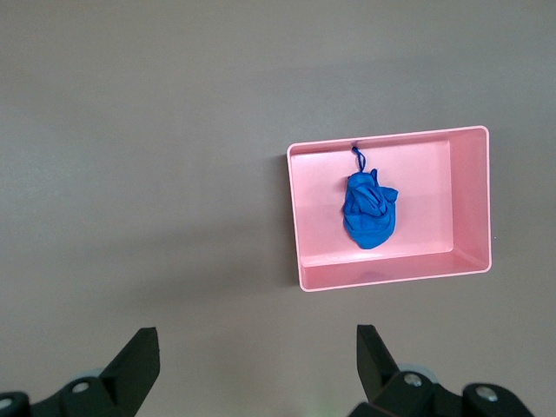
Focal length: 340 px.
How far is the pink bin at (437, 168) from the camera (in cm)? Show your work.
Actual span ≈ 32.9 cm
Opposite edges: (293, 218), (489, 199)
Apparent span = √((489 − 293)² + (218 − 199)²) = 197 px
Depth = focal length × actual span ÷ apparent span = 340 × 32.9 ÷ 197 = 56.8 cm
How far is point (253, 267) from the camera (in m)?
0.640
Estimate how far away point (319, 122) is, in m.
0.606
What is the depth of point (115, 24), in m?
0.576
